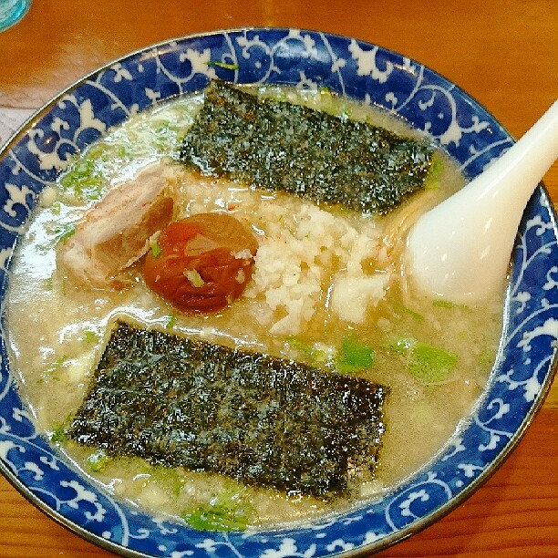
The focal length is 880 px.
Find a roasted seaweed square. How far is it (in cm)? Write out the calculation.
Position in the image: (229, 412)
Edges: (89, 387), (379, 439)
Apparent span = √((379 − 89)² + (439 − 387)²) = 295 px
Actual span ≈ 9.1 cm
Distance = focal length × actual span / apparent span = 880 × 9.1 / 295 = 27.1 cm
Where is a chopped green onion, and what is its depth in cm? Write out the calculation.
Position in the image: (425, 359)
Edges: (389, 342), (450, 372)
Apparent span = √((450 − 389)² + (372 − 342)²) = 68 px
Actual span ≈ 2.2 cm
Distance = focal length × actual span / apparent span = 880 × 2.2 / 68 = 28.5 cm
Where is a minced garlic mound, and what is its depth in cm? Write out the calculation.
Position in the image: (315, 267)
Edges: (253, 276), (385, 256)
Apparent span = √((385 − 253)² + (276 − 256)²) = 134 px
Actual span ≈ 4.5 cm
Distance = focal length × actual span / apparent span = 880 × 4.5 / 134 = 29.6 cm
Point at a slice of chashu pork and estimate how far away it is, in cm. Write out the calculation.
Position in the image: (118, 231)
Edges: (72, 282), (167, 167)
Apparent span = √((167 − 72)² + (282 − 167)²) = 149 px
Actual span ≈ 5.1 cm
Distance = focal length × actual span / apparent span = 880 × 5.1 / 149 = 30.1 cm
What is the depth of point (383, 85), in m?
0.339
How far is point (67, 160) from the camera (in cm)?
32.8
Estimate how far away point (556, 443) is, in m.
0.281
